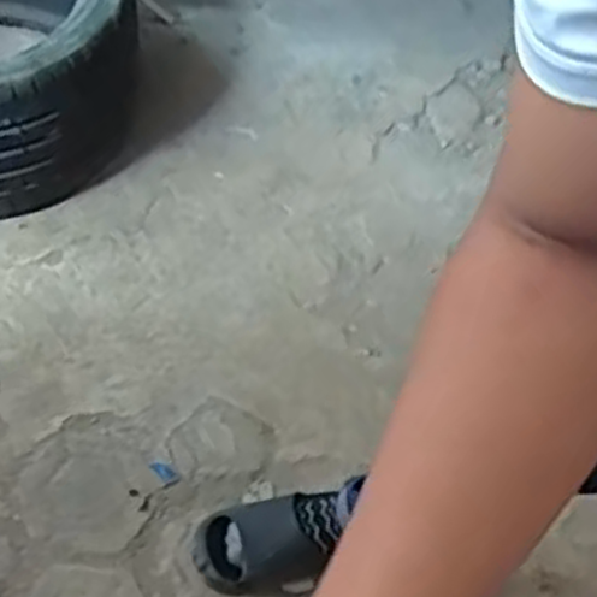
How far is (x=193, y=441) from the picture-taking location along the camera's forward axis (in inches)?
50.71

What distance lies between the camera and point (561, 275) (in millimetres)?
401

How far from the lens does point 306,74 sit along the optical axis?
1.77m

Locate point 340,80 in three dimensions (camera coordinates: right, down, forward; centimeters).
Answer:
(6.8, -39.0, 177.4)

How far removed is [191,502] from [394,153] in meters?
0.76

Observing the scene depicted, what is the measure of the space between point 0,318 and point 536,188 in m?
1.12

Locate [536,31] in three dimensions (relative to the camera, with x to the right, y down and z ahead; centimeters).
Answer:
(7.9, -8.8, 34.2)

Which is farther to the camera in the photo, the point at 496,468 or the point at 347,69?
the point at 347,69

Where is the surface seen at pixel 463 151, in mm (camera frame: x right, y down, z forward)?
(286, -254, 1741)

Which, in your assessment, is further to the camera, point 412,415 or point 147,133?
point 147,133

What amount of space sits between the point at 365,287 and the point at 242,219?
0.24 meters

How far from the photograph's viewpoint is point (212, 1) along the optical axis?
1.85 m

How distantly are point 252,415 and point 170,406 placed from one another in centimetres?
11.9

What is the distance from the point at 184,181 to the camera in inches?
63.55

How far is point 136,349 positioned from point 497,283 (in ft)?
3.42

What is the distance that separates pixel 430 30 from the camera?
1866 millimetres

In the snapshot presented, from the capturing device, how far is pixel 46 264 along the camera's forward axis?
1469 millimetres

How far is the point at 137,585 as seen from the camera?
1.13 metres

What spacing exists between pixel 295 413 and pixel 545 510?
0.98 meters

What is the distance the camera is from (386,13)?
1.90 metres

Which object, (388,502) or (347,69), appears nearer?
(388,502)
